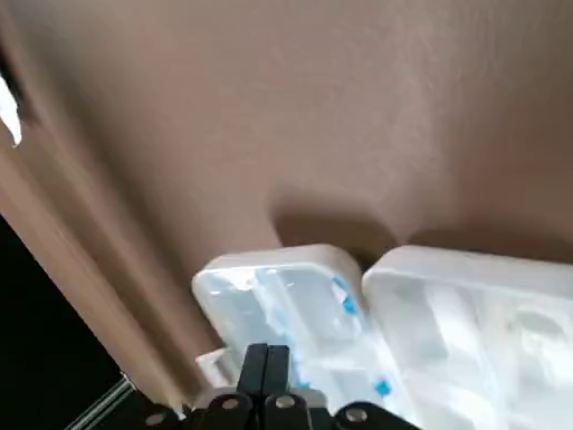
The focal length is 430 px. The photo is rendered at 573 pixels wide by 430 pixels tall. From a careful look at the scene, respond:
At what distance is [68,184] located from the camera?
414mm

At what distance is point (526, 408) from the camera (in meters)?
0.121

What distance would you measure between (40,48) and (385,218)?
0.806ft

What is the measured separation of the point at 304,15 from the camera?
117mm

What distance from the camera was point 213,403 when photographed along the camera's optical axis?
4.27 inches

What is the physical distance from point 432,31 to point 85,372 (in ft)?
4.510

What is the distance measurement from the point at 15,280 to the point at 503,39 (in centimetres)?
120.3

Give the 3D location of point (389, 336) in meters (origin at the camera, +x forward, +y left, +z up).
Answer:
(0.144, -0.034, -0.041)

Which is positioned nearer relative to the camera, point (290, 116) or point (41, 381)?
point (290, 116)

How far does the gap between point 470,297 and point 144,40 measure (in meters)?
0.158

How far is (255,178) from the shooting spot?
18.0cm

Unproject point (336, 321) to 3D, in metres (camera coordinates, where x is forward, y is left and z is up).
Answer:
(0.164, -0.019, -0.040)

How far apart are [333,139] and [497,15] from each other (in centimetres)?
6.0

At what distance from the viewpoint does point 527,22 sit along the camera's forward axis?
0.082m

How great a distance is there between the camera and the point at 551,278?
95mm

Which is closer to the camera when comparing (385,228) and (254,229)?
(385,228)

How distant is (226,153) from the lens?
0.606 feet

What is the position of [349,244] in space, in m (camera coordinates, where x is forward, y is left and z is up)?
(0.162, -0.023, -0.011)

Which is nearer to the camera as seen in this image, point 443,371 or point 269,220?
point 443,371

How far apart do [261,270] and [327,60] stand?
8.0 cm

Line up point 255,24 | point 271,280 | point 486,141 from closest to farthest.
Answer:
1. point 486,141
2. point 255,24
3. point 271,280

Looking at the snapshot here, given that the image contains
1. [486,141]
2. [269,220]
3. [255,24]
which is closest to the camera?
[486,141]

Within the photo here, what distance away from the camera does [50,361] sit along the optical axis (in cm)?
115.5
